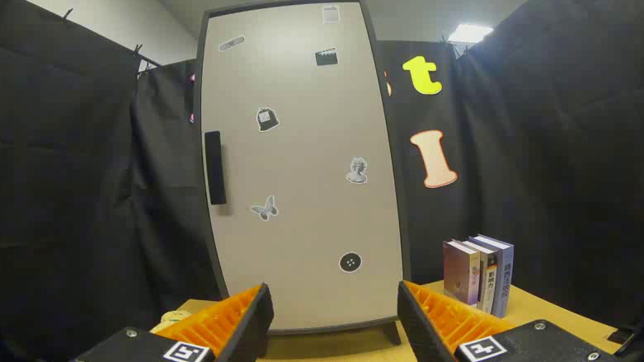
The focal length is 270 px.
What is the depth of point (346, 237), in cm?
45.5
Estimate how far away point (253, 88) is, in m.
0.454
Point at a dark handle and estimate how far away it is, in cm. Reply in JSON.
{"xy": [214, 168], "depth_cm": 43.5}
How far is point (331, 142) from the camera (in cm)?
46.1
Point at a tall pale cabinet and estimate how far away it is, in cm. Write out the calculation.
Location: (303, 171)
Edges: (207, 176), (392, 156)
Span in pixels = sqrt((392 - 207)**2 + (176 - 156)**2) = 186 px
True span ~ 32.6 cm
Depth = focal length * true span / span in pixels = 270 * 32.6 / 186 = 47.3 cm
